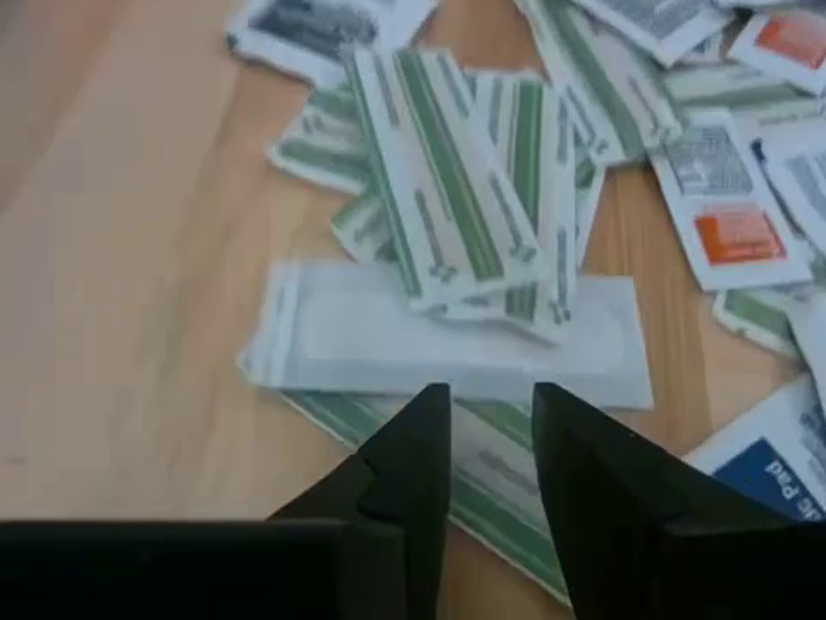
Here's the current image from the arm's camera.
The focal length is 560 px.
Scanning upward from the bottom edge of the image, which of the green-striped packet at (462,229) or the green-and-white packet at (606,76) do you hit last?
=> The green-and-white packet
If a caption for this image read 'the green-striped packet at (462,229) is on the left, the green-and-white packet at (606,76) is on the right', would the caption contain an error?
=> No
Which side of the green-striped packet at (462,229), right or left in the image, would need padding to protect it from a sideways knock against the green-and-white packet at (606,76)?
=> Right
